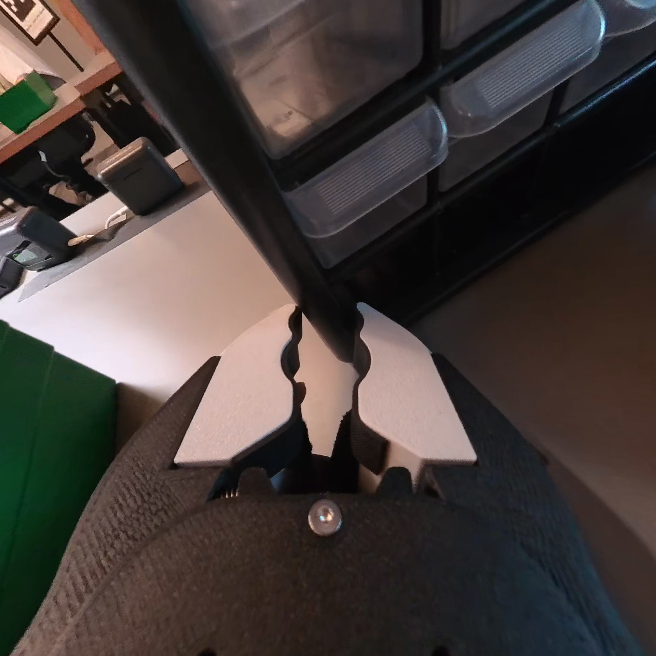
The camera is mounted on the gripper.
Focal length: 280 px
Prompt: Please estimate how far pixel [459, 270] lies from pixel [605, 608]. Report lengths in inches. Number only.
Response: 5.5

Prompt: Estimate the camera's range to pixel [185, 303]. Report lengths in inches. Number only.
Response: 9.8

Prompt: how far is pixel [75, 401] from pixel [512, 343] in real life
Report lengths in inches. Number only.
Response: 10.5

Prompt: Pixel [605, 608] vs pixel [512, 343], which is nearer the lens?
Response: pixel [605, 608]

